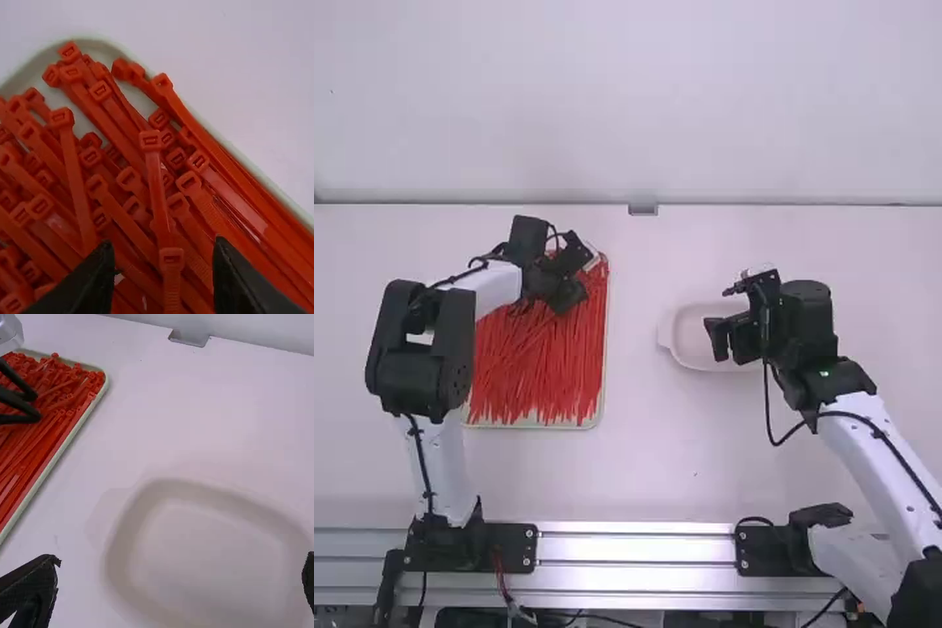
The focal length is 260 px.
The approach-axis offset between the TCP and the white dish seen at (x=206, y=555) is 13 cm.
